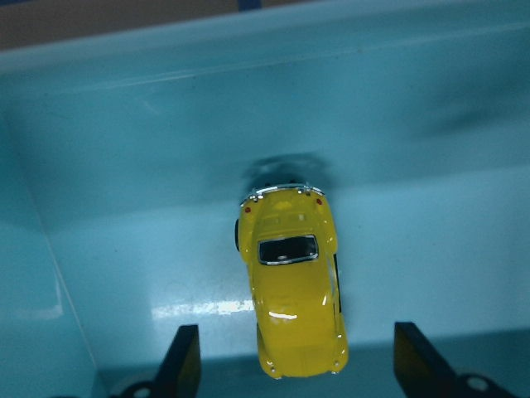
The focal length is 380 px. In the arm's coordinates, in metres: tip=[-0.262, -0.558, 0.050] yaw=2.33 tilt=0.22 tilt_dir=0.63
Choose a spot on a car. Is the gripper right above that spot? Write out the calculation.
Car: at (286, 235)
Going straight down, the gripper lands at: (294, 319)
Gap right in the picture ≈ -0.004 m
Gap up in the picture ≈ 0.040 m
Picture right, in the arm's axes = (cos(yaw), sin(yaw)) = (cos(2.33), sin(2.33)) = (-0.688, 0.725)
Picture up, in the arm's axes = (-sin(yaw), cos(yaw)) = (-0.725, -0.688)
Move = gap right · picture right + gap up · picture up = -0.004 · (-0.688, 0.725) + 0.040 · (-0.725, -0.688) = (-0.026, -0.030) m
Goal = tip + move = (-0.262, -0.558) + (-0.026, -0.030) = (-0.288, -0.588) m
Distance to move = √((-0.026)² + (-0.030)²) = 0.040 m
Lined up (within 0.02 m)? 0.040 ≥ 0.02, so no
